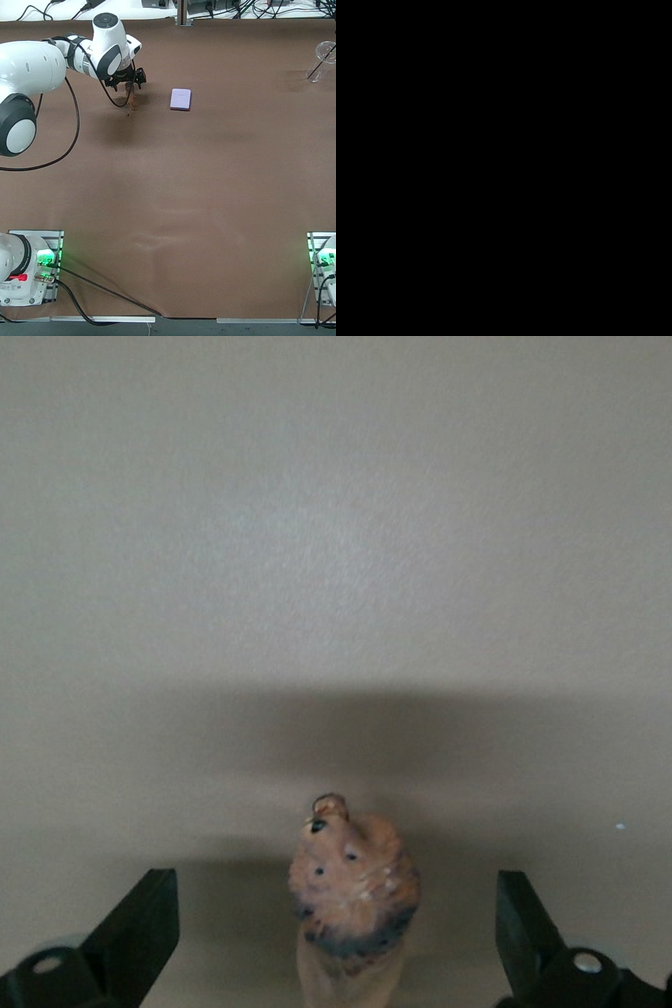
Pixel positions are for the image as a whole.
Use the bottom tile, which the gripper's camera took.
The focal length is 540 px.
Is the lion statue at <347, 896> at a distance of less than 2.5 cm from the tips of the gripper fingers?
No

